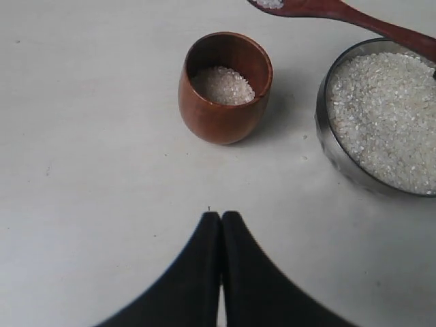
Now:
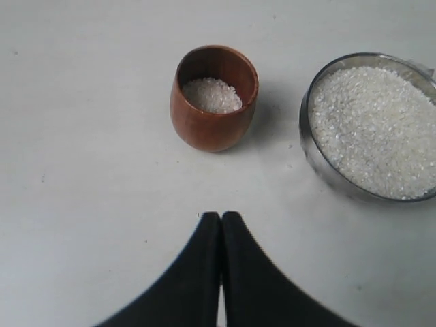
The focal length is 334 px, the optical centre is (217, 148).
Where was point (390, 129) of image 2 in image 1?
[412, 118]
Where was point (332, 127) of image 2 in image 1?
[351, 117]
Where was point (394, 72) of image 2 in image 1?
[417, 58]
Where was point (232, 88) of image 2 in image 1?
[244, 78]
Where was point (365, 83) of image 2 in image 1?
[386, 70]
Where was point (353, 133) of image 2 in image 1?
[374, 124]
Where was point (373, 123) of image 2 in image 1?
[395, 113]
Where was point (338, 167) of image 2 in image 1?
[359, 160]
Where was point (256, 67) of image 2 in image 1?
[270, 56]
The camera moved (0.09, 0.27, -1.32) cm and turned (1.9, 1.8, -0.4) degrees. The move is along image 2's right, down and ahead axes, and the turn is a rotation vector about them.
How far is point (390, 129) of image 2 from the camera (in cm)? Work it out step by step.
Match in image 1: (412, 118)
Lens distortion: small
Without the rotation = (412, 118) rotated by (-1.9, -1.8, 0.4) degrees = (398, 131)
Parallax in x = 398 - 390 = 8 px, too small to triangulate
Estimated depth ~ 30.6 cm
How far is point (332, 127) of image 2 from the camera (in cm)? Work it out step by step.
Match in image 1: (351, 117)
Lens distortion: small
Without the rotation = (351, 117) rotated by (-1.9, -1.8, 0.4) degrees = (339, 129)
Parallax in x = 339 - 332 = 7 px, too small to triangulate
Estimated depth ~ 28.8 cm
